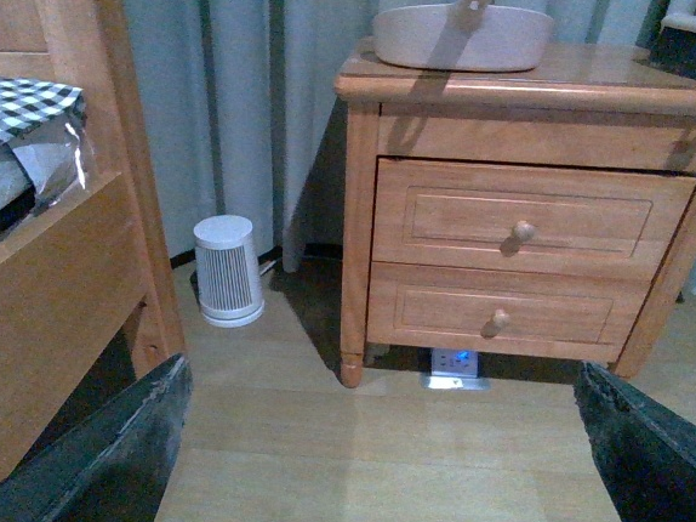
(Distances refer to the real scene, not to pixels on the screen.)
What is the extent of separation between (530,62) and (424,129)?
15.6 centimetres

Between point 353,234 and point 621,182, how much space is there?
0.335 m

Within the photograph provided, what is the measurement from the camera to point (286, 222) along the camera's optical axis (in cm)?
100.1

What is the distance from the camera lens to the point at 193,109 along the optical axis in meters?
0.866

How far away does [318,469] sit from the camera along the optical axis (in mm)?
678

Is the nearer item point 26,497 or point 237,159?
point 26,497

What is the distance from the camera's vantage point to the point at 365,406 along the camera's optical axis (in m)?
0.773

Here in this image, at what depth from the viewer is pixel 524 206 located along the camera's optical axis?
0.614m

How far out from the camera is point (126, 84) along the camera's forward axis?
1.679ft

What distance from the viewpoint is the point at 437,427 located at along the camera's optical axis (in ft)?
2.417

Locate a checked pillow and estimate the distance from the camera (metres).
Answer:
(6, 108), 0.420 metres

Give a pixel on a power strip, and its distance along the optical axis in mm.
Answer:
(455, 364), 830 mm

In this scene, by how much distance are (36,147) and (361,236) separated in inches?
14.85

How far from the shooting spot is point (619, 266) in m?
0.642

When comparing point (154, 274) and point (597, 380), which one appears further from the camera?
point (154, 274)

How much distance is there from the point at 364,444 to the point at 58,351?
44.7cm

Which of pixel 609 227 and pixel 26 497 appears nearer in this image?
pixel 26 497

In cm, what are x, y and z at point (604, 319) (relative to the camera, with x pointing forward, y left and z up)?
(68.4, -36.2, -8.3)

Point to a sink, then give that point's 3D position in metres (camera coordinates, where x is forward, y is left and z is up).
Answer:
(463, 33), at (0.563, -0.133, 0.261)

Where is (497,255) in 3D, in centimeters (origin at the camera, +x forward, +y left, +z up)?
(64.9, -19.9, 0.7)
